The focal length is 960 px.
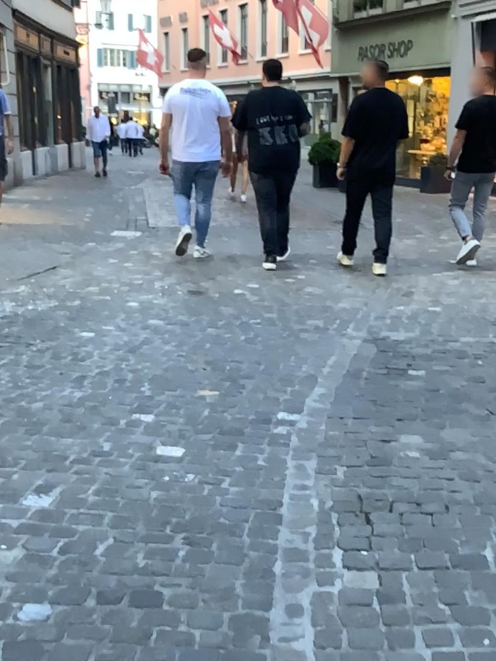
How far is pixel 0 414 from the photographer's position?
13.4 ft

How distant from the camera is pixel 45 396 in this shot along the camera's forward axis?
14.3 ft

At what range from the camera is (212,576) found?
107 inches

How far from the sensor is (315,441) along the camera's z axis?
3.90 metres

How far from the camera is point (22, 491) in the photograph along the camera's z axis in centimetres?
326

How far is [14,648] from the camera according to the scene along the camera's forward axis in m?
2.28

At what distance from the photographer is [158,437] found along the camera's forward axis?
3889mm

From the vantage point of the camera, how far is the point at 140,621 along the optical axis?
244 cm

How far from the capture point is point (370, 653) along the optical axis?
2.31 metres
